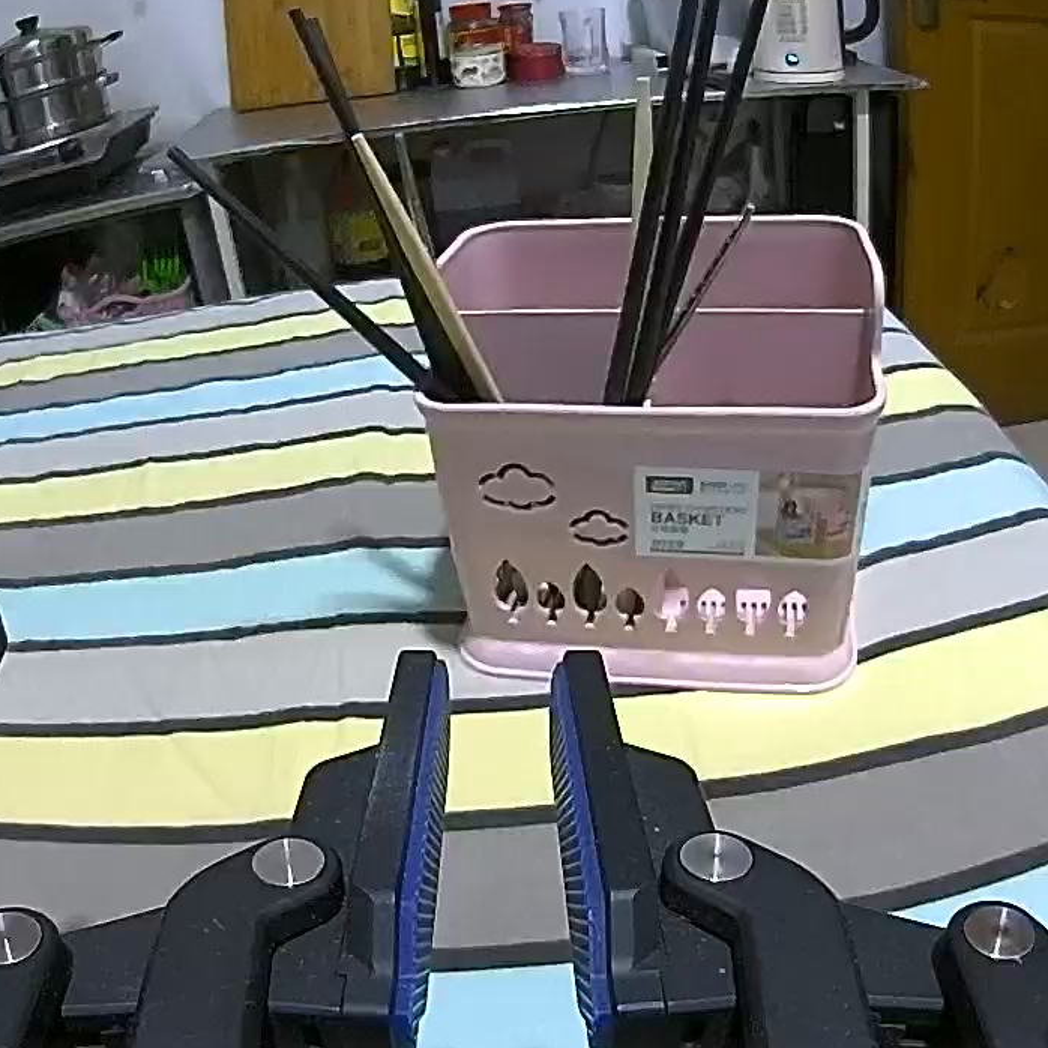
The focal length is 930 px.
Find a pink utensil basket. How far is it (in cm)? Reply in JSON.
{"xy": [685, 535], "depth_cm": 28.6}
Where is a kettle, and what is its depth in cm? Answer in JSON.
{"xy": [810, 33], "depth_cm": 120.4}
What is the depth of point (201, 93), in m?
1.63
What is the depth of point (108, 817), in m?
0.28
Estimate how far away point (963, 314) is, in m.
1.54
